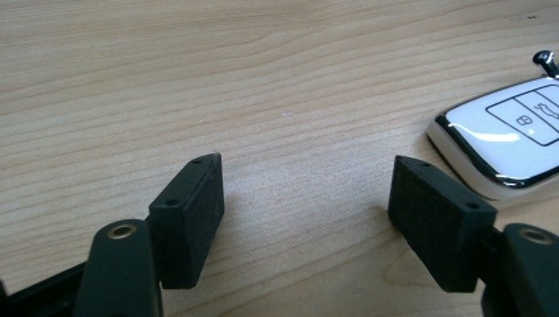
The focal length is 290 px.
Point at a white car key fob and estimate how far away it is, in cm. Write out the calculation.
Position in the image: (493, 135)
Endpoints: (489, 94), (544, 182)
Size in the image = sqrt((544 - 489)^2 + (182 - 94)^2) = 104 px
Physical size: about 5.7 cm
Depth = focal length * physical size / size in the image = 290 * 5.7 / 104 = 15.9 cm
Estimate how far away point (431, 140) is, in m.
0.171
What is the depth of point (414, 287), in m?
0.122
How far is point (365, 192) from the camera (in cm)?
15.4
